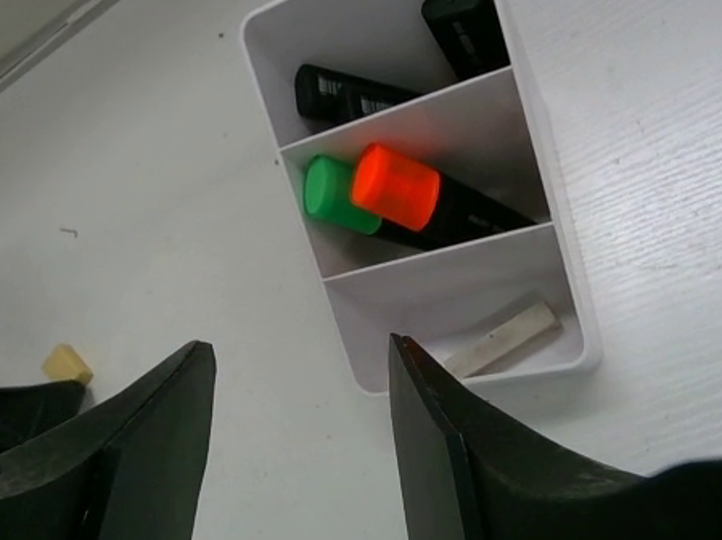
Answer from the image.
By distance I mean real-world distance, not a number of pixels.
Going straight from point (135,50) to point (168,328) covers 21.6 centimetres.
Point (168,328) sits 40.2 centimetres from the camera.
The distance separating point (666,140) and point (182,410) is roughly 26.7 centimetres.
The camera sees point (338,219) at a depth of 25.7 centimetres.
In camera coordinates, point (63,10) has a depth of 52.8 centimetres.
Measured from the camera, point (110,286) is 43.1 centimetres away.
